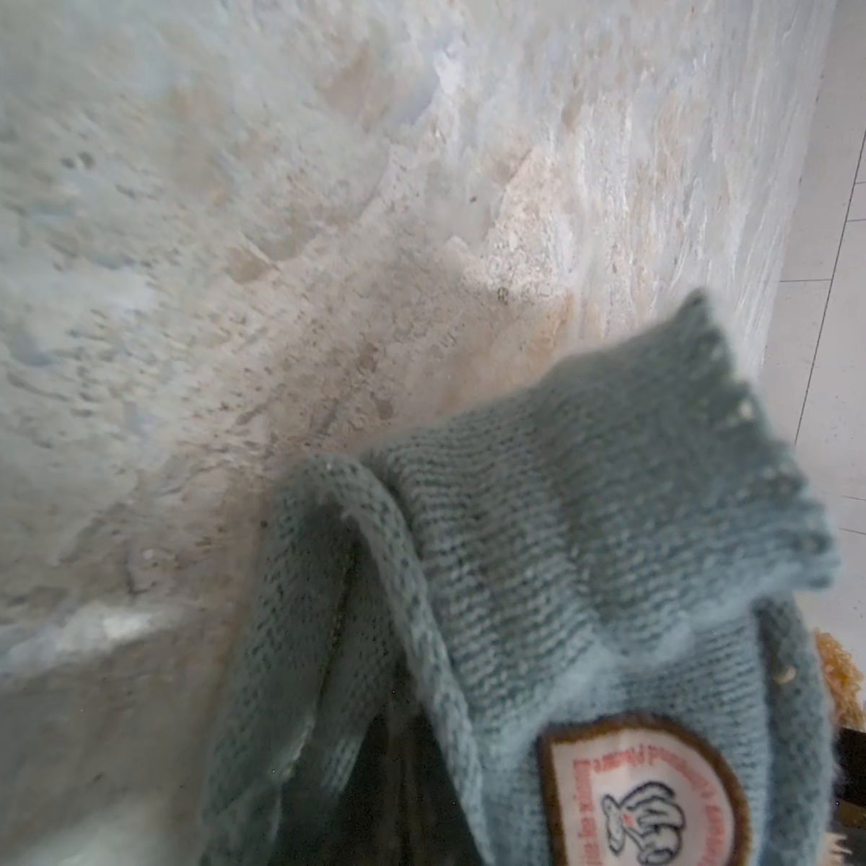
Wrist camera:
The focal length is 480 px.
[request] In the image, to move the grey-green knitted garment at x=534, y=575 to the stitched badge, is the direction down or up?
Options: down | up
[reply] down
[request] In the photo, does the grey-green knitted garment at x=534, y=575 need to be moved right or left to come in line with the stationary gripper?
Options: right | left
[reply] left
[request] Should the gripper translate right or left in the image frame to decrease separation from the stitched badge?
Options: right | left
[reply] right
